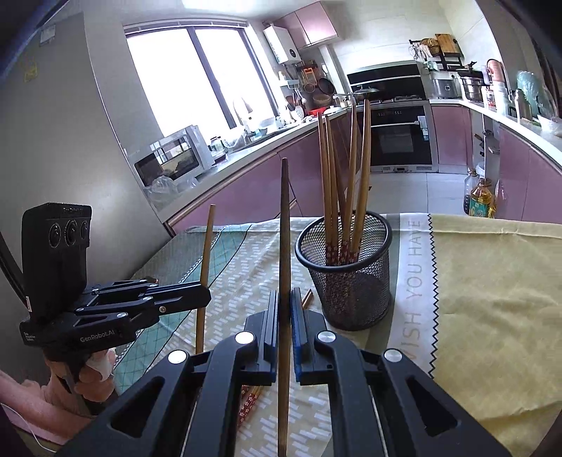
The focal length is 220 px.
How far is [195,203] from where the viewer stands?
2.505ft

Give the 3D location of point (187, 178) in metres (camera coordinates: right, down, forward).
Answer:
(-0.427, -0.295, 0.885)

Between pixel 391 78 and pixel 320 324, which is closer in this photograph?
pixel 320 324

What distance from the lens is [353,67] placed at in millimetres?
1889

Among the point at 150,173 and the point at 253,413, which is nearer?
the point at 253,413

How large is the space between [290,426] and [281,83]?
2.559m

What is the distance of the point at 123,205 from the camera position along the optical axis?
480mm

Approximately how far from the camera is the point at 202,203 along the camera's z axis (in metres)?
0.788

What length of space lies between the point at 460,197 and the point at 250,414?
2030 millimetres

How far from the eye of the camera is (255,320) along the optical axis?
0.313 feet

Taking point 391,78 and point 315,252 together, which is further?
point 391,78

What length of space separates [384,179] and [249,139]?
1.449 meters

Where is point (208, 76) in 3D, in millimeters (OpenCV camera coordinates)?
(-632, -1446, 1378)

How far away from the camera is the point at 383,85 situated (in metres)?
1.757

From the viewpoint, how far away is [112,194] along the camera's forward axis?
0.449 metres

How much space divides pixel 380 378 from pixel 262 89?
2583mm

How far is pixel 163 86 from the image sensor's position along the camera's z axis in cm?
108.8

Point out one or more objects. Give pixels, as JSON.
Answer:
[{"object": "mesh cup", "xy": [346, 270]}]
